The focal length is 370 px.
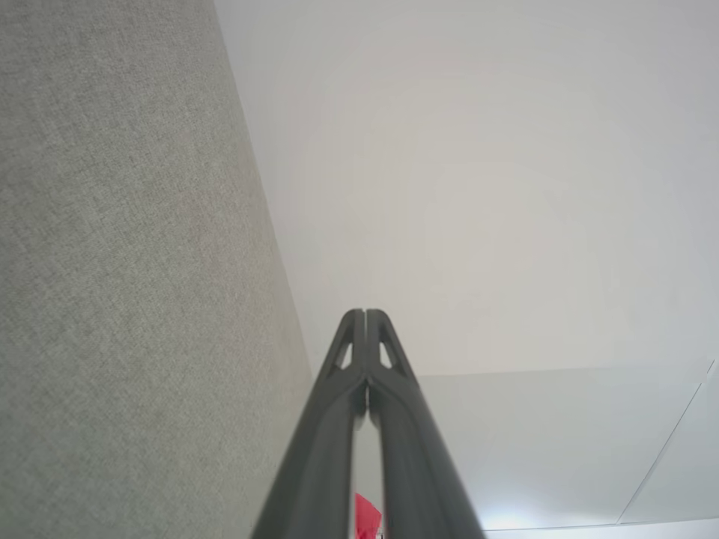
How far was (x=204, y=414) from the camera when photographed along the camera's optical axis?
0.235m

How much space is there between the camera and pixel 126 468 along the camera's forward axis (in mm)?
171

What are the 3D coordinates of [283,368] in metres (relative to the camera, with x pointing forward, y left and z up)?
(0.392, 0.081, -0.107)

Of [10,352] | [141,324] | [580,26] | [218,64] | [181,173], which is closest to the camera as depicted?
[10,352]

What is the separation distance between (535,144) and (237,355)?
1.490 ft

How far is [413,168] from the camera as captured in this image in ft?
1.711

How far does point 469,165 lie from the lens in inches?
20.16

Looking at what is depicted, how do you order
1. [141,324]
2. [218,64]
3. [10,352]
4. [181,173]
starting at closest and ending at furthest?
1. [10,352]
2. [141,324]
3. [181,173]
4. [218,64]

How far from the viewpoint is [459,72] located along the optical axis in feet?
1.508

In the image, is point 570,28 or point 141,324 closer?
point 141,324

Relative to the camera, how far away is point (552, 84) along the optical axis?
1.490 feet

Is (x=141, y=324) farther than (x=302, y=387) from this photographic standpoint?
No

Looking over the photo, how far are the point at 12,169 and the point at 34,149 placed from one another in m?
0.014

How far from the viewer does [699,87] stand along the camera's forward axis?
0.433 metres

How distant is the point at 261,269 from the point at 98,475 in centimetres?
22.7

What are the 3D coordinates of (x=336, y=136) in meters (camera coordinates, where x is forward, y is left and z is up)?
(0.509, 0.030, 0.181)

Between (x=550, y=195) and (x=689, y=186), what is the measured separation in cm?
19.2

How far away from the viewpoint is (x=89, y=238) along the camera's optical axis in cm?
16.3

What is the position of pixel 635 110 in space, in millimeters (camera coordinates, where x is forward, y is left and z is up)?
(455, -353, 205)

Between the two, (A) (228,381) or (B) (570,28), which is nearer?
(A) (228,381)

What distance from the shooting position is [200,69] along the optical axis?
284 mm

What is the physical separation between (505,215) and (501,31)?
23.4 cm
